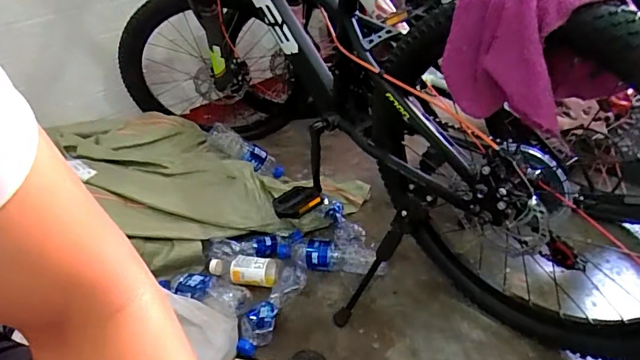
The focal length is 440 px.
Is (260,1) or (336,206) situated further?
(336,206)

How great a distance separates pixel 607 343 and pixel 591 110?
392mm

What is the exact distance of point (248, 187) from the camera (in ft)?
3.421

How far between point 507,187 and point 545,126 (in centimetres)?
9.1

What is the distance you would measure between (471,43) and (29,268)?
19.36 inches

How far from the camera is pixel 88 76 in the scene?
4.139 ft

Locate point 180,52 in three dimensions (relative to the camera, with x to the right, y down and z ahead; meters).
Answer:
(-0.369, -0.337, 1.150)

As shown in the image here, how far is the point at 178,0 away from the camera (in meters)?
1.048

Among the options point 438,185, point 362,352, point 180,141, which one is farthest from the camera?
point 180,141

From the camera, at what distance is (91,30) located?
1.198 m

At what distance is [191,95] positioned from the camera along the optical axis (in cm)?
130.9

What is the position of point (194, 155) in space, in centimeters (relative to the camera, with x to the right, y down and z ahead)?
(-31.2, -6.0, 108.2)

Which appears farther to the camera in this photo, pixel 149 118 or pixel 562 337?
pixel 149 118

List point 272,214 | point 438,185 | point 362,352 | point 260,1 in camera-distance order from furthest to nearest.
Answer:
point 272,214 → point 260,1 → point 362,352 → point 438,185

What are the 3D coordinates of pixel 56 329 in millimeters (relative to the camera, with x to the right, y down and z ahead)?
(-144, 81, 238)

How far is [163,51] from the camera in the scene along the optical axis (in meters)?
1.160

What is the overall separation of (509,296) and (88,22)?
1.227 metres

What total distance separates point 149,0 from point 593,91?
1020 millimetres

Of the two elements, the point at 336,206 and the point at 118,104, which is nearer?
the point at 336,206

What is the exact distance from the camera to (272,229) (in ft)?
3.282

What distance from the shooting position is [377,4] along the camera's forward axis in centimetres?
103.6

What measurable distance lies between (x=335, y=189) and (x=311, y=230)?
0.126m

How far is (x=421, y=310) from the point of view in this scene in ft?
2.614
